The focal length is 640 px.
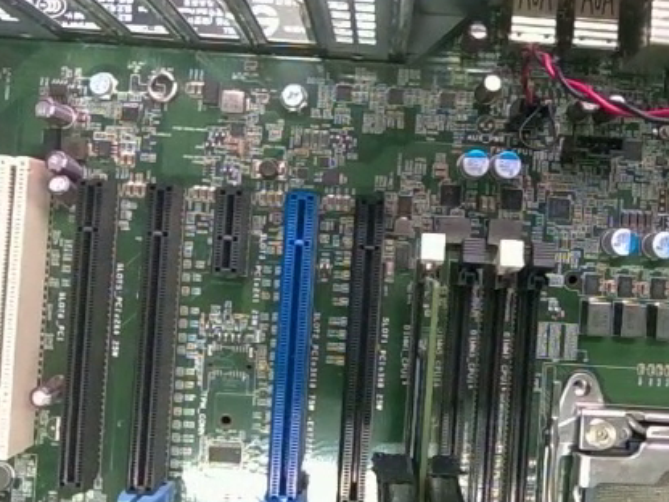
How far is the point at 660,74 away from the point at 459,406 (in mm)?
118

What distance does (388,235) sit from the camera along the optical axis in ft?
0.63

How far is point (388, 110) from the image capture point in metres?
0.19

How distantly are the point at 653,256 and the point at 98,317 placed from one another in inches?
6.57

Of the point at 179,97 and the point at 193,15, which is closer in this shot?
the point at 193,15

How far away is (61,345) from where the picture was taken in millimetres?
197

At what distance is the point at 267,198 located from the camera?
0.19 metres

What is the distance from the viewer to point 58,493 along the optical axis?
0.649ft

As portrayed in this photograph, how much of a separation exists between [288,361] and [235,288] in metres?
0.03

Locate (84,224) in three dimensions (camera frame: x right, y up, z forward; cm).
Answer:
(-7.4, 0.8, 19.4)

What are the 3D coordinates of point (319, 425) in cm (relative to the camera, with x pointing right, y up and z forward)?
(-0.4, -5.3, 19.3)

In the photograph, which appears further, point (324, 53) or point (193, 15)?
point (324, 53)

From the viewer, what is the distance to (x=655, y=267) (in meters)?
0.19

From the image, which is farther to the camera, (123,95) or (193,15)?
(123,95)

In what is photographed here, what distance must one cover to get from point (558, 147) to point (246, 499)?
5.61 inches

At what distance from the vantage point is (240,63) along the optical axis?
0.20 metres

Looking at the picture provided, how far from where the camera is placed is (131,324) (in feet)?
0.65

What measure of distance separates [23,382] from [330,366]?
0.292 ft

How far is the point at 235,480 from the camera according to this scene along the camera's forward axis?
194mm

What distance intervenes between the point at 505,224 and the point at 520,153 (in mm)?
23

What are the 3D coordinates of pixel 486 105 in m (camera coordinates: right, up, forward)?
(0.046, 0.044, 0.190)
